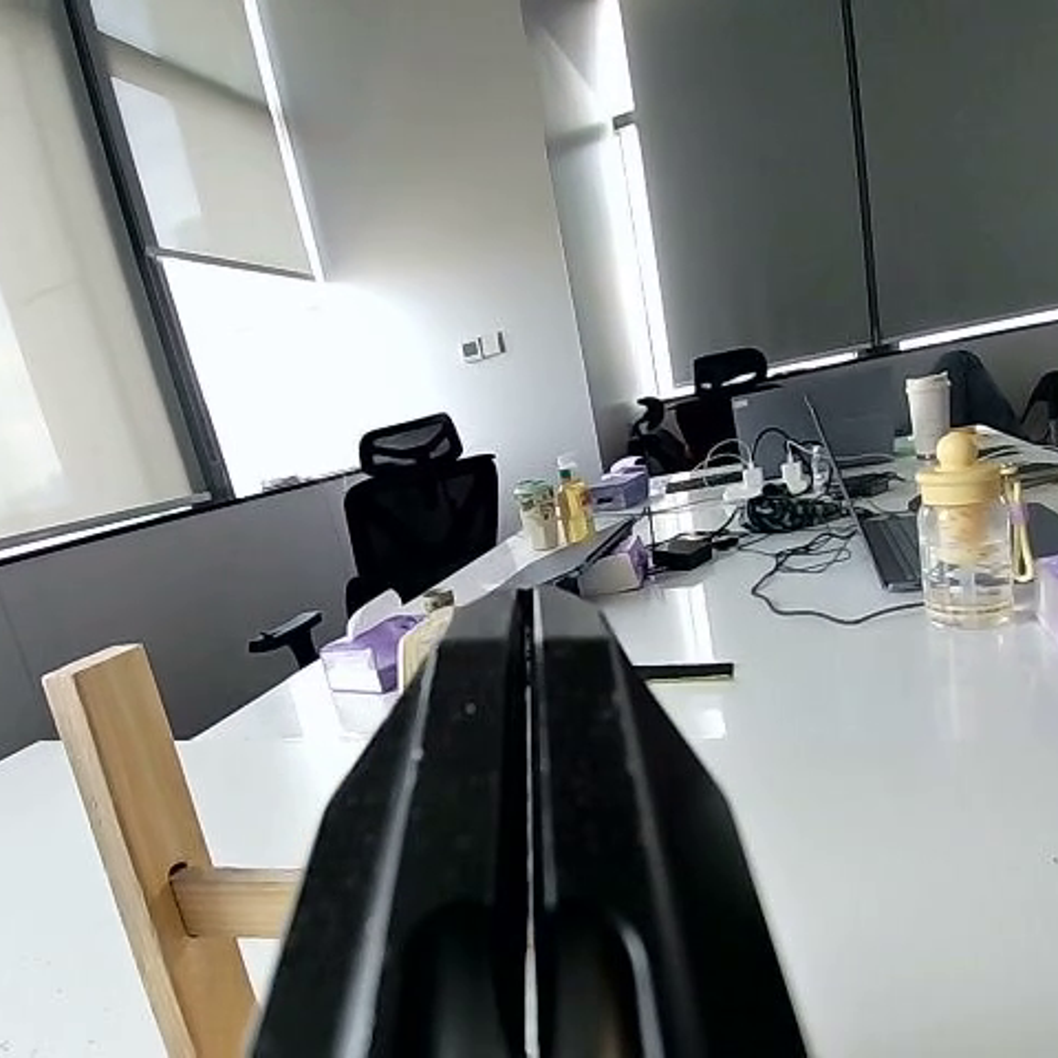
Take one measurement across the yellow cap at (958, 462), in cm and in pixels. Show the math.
True size ≈ 6.9 cm
Endpoints: (958, 433), (958, 505)
Size in pixels = 505 − 433 = 72 px
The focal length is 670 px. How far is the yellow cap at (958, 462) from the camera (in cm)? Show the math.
Depth = focal length × true size ÷ size in pixels = 670 × 6.9 ÷ 72 = 64.2 cm
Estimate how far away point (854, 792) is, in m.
0.45
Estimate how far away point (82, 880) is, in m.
0.54
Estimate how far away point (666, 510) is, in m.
1.55
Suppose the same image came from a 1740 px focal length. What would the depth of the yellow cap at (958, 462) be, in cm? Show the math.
Depth = focal length × true size ÷ size in pixels = 1740 × 6.9 ÷ 72 = 166.8 cm
